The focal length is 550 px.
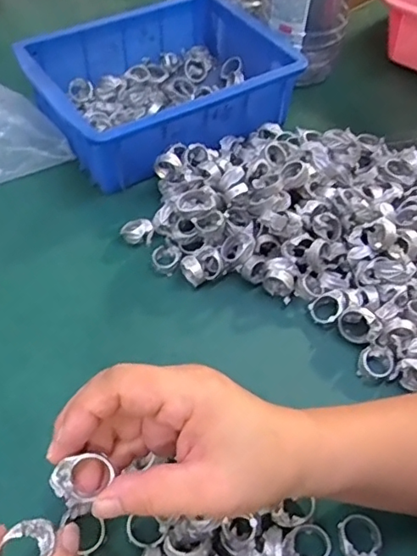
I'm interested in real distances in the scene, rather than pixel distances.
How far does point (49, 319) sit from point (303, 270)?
20.9cm

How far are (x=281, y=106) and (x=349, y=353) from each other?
0.907 ft

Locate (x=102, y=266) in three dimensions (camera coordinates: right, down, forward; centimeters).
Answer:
(-8.9, -0.9, 46.1)

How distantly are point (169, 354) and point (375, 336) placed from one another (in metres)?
0.16

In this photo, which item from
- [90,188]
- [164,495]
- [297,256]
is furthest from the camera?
[90,188]

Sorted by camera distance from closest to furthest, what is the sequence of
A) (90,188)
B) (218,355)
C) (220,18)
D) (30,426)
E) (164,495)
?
(164,495)
(30,426)
(218,355)
(90,188)
(220,18)

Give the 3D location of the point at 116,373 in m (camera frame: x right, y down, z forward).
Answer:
(-0.041, 0.043, 0.244)

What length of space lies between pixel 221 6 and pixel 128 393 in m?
0.51

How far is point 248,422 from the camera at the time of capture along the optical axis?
25.0 cm

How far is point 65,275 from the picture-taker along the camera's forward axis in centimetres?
45.6

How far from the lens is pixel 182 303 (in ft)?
1.45

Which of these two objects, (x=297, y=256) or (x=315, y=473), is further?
(x=297, y=256)

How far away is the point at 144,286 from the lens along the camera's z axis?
17.74 inches

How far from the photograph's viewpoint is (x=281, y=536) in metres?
0.32

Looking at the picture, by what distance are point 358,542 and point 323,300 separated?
182mm

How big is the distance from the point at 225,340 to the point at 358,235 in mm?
145

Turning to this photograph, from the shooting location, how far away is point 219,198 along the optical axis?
466mm

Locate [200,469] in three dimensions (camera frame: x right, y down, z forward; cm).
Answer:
(-0.4, 8.7, 24.5)

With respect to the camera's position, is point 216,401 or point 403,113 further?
point 403,113

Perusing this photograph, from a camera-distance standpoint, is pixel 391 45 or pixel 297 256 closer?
pixel 297 256

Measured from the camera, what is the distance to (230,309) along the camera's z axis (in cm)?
43.7

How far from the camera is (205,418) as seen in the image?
243 mm

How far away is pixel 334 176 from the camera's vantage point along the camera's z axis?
49.1 cm
